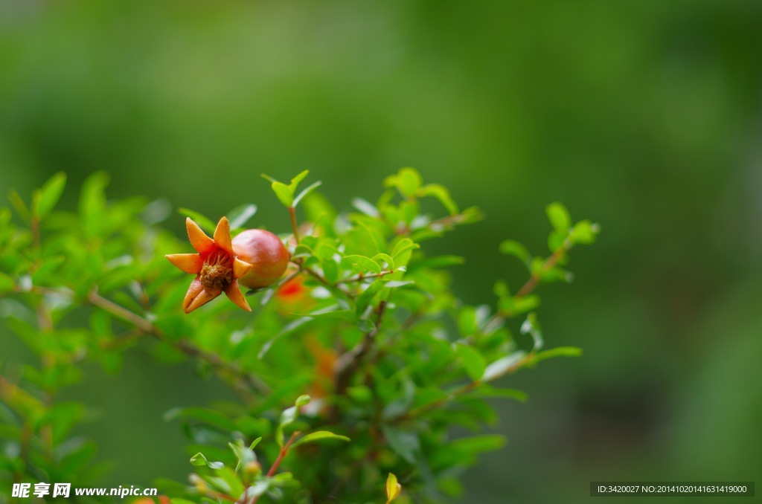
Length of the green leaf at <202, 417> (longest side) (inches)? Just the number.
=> 1.0
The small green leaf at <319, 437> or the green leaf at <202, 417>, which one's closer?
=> small green leaf
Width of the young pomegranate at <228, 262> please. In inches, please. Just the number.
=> 1.1
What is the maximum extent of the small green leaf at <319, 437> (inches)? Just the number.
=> 0.7
